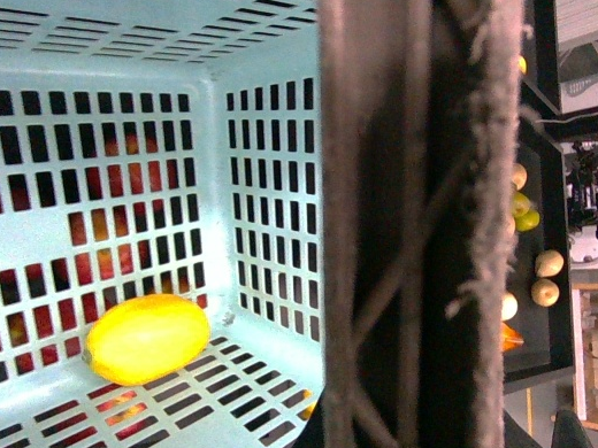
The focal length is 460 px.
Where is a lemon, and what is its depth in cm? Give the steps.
Position in the image: (150, 339)
Opposite edges: (130, 300), (163, 376)
Size in pixels = √((163 - 130)² + (376 - 300)²) = 83 px
Real size ≈ 5.5 cm
Depth = focal length · real size / size in pixels = 460 · 5.5 / 83 = 30.5 cm
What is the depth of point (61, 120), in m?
0.273
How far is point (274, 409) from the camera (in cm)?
28.8
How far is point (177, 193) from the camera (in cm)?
33.6
